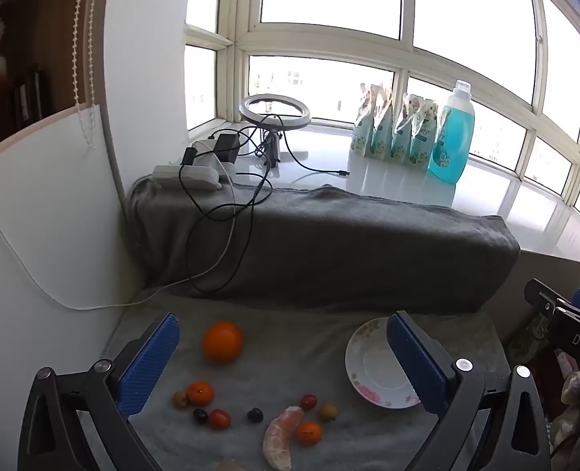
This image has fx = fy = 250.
From the viewpoint of this photo, the surface at [264, 440] is 24.3 centimetres away.
From the surface at [360, 149] to the surface at [278, 362] it is 59.2 centimetres.
The depth of the surface at [342, 46] is 71.7 centimetres.
The direct distance between the surface at [192, 219] and the surface at [285, 237] works out to 15.3 centimetres.
The direct distance between the surface at [98, 95] and the surface at [264, 440] works out to 56.8 centimetres.
The surface at [285, 237] has a depth from the camera of 37.7 centimetres.
The surface at [192, 219] appears at a camera distance of 37.6 centimetres.
